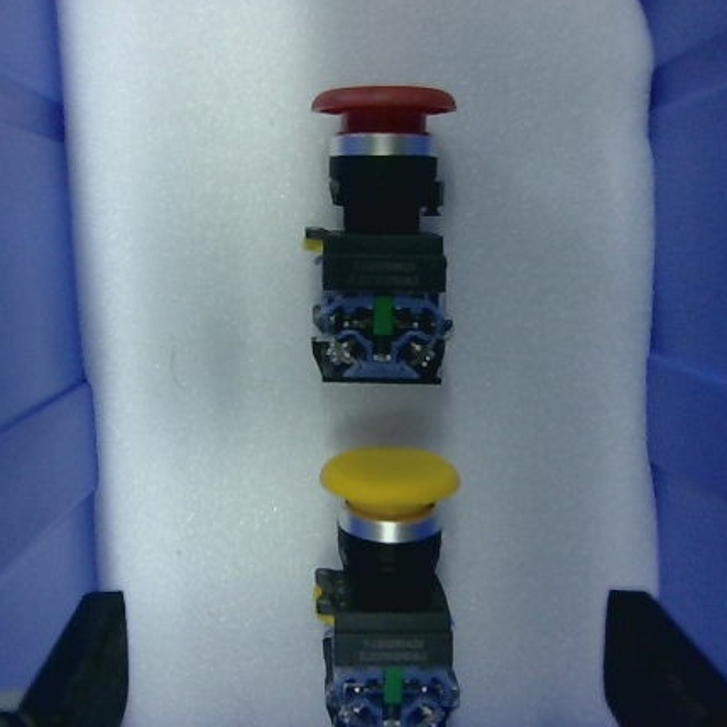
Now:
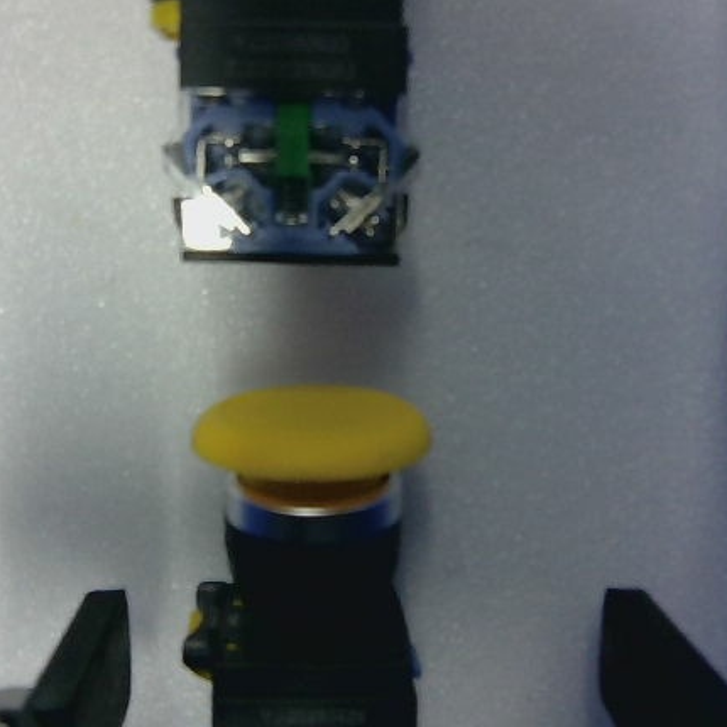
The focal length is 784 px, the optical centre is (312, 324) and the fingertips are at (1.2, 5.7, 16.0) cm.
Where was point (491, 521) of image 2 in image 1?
[495, 532]
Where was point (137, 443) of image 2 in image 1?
[275, 480]
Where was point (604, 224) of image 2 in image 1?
[561, 348]
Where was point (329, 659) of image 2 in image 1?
[402, 611]
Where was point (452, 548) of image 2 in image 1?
[471, 549]
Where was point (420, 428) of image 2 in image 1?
[453, 475]
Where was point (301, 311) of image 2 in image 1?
[378, 400]
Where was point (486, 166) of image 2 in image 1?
[490, 313]
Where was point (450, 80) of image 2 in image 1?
[468, 263]
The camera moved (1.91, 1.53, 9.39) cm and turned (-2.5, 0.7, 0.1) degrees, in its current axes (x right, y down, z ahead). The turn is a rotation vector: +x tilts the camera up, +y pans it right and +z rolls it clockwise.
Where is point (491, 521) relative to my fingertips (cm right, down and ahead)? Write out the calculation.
Same point in image 1: (495, 532)
Lens distortion: small
Without the rotation = (495, 532) rotated by (2.5, -0.7, -0.1) degrees = (483, 495)
Disparity in y = 495 - 521 = -26 px
Pixels from centre = 495 - 324 = 171 px
Depth = (focal length · move down - pixels from centre · move ahead) / disparity = (784 · 1.53 - 171 · 9.39) / (-26) = (1199.52 - 1605.69) / (-26) = -406.17 / (-26) = 15.6 cm
Right of the camera = (x - centre x) · depth / focal length = (491 - 312) · 15.6 / 784 = 3.6 cm
Down from the camera = (y - centre y) · depth / focal length = (521 - 324) · 15.6 / 784 = 3.9 cm
From the fingertips = (right, down, depth) - fingertips = (3.6, 3.9, 15.6) - (1.2, 5.7, 16.0) = (2.4, -1.8, -0.4) cm
Between the fingers? maybe
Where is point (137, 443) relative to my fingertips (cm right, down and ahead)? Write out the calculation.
Same point in image 1: (275, 480)
Lens distortion: small
Without the rotation = (275, 480) rotated by (2.5, -0.7, -0.1) degrees = (266, 445)
Disparity in x = 266 - 137 = 129 px
Pixels from centre = 266 - 312 = -46 px
Depth = (focal length · move right - pixels from centre · move ahead) / disparity = (784 · 1.91 - (-46) · 9.39) / 129 = (1497.44 - (-431.94)) / 129 = 1929.38 / 129 = 15.0 cm
Right of the camera = (x - centre x) · depth / focal length = (137 - 312) · 15.0 / 784 = -3.3 cm
Down from the camera = (y - centre y) · depth / focal length = (443 - 324) · 15.0 / 784 = 2.3 cm
From the fingertips = (right, down, depth) - fingertips = (-3.3, 2.3, 15.0) - (1.2, 5.7, 16.0) = (-4.5, -3.4, -1.0) cm
Between the fingers? no
